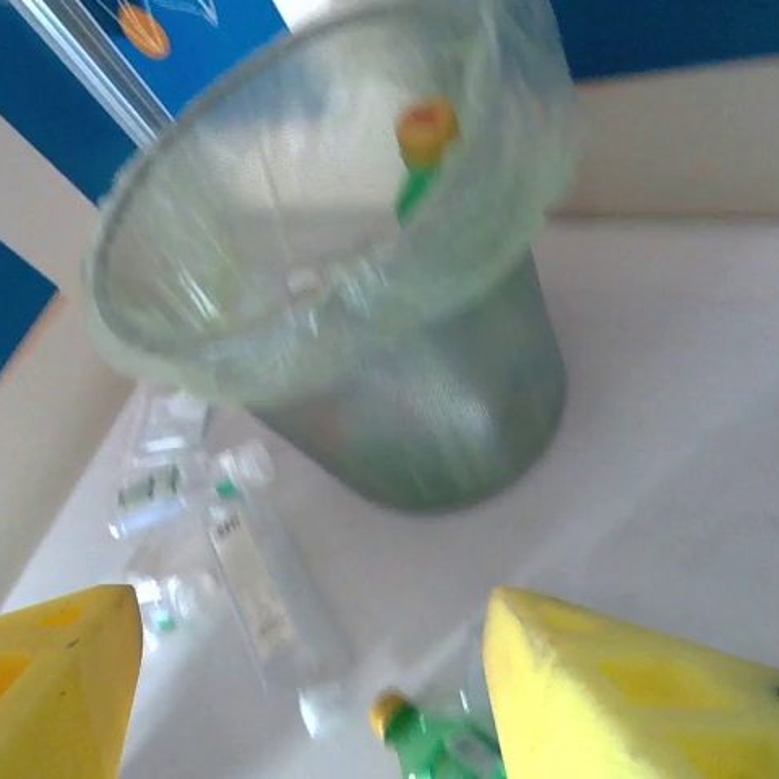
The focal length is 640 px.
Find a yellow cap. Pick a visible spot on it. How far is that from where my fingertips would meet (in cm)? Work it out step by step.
Where the fingertips would meet: at (312, 617), depth ~ 9.4 cm
Yellow cap: at (391, 701), depth ~ 41.9 cm
Ahead = object depth - fingertip depth = 41.9 - 9.4 = 32.5 cm
Right of the fingertips ~ 5.7 cm
Down from the fingertips ~ 17.3 cm
Distance = sqrt(ahead**2 + right**2 + down**2) = sqrt(32.5**2 + 5.7**2 + 17.3**2) = 37.3 cm
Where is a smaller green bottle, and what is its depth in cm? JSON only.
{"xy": [438, 747], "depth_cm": 36.9}
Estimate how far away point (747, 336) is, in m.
0.46
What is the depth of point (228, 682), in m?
0.52
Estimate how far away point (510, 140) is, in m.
0.26
